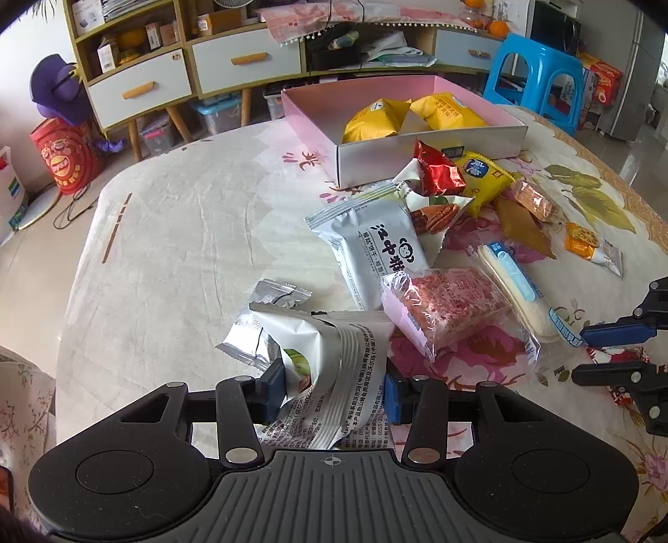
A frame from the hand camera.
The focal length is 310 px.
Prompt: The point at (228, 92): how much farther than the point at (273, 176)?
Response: Approx. 59.3 centimetres

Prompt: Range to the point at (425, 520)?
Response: Approx. 4.1 centimetres

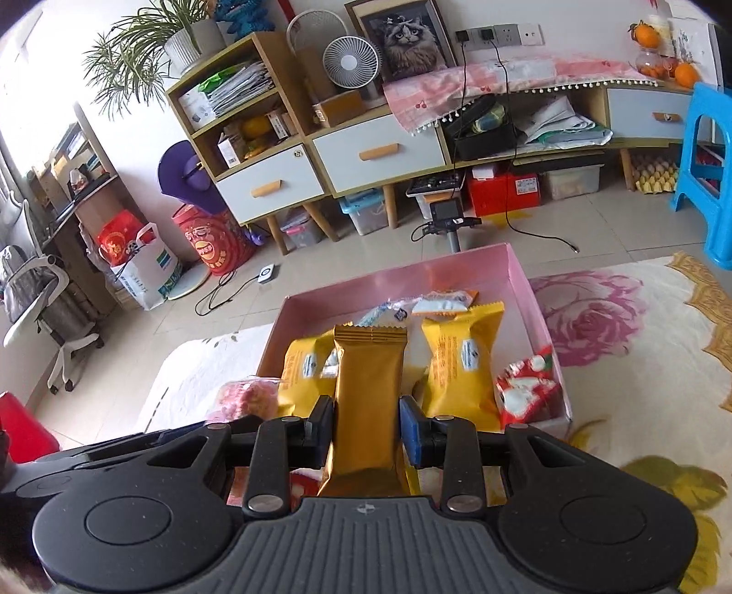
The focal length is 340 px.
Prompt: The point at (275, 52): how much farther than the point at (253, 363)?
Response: Approx. 36.3 centimetres

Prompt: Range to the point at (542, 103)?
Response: Approx. 78.1 centimetres

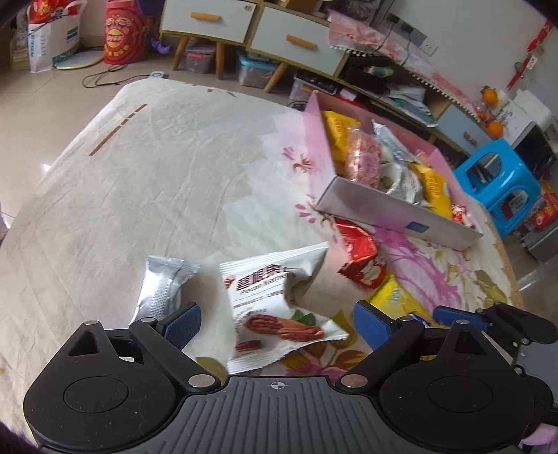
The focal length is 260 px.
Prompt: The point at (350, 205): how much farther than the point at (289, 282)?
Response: Approx. 9.3 centimetres

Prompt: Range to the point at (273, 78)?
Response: Approx. 96.5 centimetres

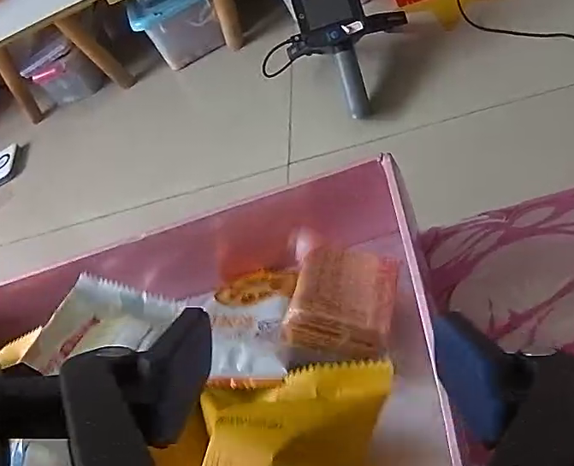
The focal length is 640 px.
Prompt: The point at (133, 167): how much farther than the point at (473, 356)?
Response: Approx. 85.9 centimetres

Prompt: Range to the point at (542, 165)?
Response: Approx. 66.4 centimetres

